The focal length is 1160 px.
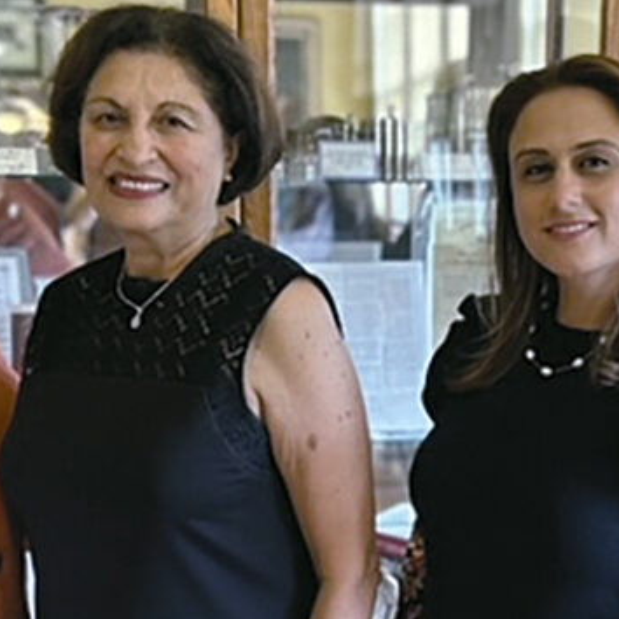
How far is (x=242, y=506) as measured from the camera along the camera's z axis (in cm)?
113

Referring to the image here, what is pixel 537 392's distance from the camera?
115cm

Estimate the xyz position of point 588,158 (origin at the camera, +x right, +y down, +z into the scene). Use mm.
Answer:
(273, -148, 1127)

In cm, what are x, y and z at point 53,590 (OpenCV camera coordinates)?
(-26, 29, 120)

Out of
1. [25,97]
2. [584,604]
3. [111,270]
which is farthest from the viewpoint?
[25,97]

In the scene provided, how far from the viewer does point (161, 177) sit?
1.18 meters

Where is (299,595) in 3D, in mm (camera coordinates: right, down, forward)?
(-9, 291, 1179)

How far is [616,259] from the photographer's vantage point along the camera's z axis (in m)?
1.13

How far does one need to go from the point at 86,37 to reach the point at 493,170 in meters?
0.46

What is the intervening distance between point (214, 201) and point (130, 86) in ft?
0.47

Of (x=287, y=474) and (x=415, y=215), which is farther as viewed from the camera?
(x=415, y=215)

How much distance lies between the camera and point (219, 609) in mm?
1139

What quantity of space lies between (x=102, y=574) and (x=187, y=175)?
404 millimetres

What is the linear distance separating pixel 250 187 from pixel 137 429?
0.31 meters

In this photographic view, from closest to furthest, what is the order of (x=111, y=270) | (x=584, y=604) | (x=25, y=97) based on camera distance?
(x=584, y=604) < (x=111, y=270) < (x=25, y=97)

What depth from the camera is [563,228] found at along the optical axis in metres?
1.12

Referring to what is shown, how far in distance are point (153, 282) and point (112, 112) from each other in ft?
0.58

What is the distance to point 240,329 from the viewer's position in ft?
3.73

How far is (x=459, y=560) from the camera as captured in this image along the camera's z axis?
1.17m

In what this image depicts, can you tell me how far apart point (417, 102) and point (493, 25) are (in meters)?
0.18

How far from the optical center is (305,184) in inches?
78.1

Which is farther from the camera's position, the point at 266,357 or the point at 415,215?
the point at 415,215

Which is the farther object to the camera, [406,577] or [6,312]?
[6,312]
